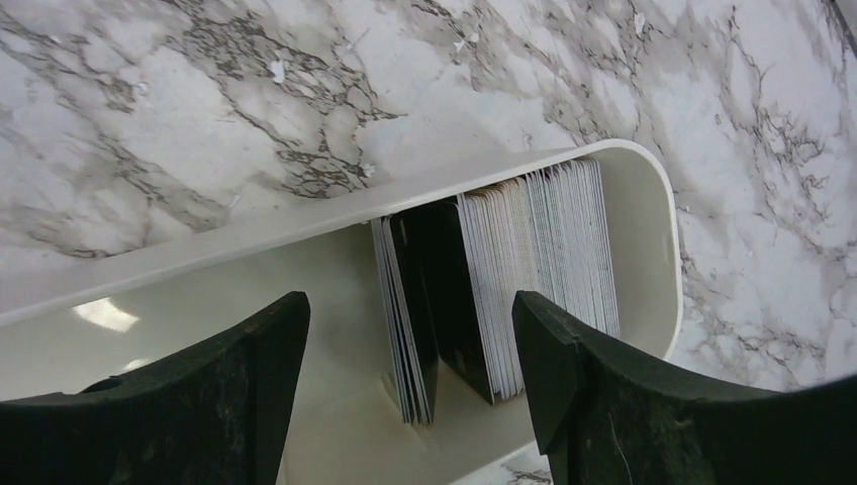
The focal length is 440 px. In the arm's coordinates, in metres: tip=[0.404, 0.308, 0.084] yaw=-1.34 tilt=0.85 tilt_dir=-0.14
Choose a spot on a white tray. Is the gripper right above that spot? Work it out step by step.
White tray: at (73, 346)
Spot straight below the gripper: (395, 289)
Error right in the image: about -0.115 m
Error up in the image: about -0.020 m
Image right, in the arm's axes = (cos(yaw), sin(yaw)) = (cos(-1.34), sin(-1.34)) = (0.229, -0.973)
Image up, in the arm's axes = (-sin(yaw), cos(yaw)) = (0.973, 0.229)
Move = error right * image right + error up * image up = -0.115 * (0.229, -0.973) + (-0.020) * (0.973, 0.229) = (-0.046, 0.107) m
Target = tip + move = (0.404, 0.308) + (-0.046, 0.107) = (0.358, 0.415) m
Distance to move = sqrt((-0.046)^2 + 0.107^2) = 0.116 m
Lined up (within 0.02 m)? 0.116 >= 0.02, so no
